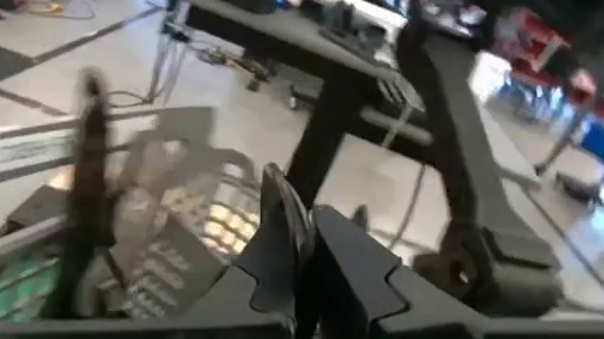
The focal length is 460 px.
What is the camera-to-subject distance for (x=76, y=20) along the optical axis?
3.133m

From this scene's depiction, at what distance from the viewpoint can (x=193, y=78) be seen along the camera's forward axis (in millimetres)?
3111

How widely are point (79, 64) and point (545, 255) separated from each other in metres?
2.778

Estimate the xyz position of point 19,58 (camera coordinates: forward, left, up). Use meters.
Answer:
(2.359, 1.570, 0.616)

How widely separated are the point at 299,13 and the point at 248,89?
238.4 centimetres

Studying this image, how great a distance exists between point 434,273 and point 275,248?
338mm

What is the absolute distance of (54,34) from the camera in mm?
2806

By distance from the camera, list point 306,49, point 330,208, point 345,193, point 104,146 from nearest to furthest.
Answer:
point 330,208 → point 104,146 → point 306,49 → point 345,193

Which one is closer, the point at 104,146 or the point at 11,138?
the point at 11,138

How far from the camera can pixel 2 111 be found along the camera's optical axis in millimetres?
1903

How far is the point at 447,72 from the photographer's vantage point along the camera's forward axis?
47.5 cm

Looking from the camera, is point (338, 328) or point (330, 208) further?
point (330, 208)

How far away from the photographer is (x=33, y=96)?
210.7cm

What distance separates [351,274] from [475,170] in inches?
14.69

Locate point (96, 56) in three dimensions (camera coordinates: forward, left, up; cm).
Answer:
(276.2, 130.9, 71.7)

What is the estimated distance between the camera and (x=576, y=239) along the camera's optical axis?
10.506ft

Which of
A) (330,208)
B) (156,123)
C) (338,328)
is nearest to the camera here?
(338,328)

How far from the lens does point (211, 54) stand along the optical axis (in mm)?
3548

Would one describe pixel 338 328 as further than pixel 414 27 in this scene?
No

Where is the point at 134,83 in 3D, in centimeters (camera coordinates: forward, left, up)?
(265.4, 101.3, 51.9)

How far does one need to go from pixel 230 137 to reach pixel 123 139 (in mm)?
2409

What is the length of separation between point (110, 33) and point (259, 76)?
3.867 feet

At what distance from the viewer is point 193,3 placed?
2.644 feet
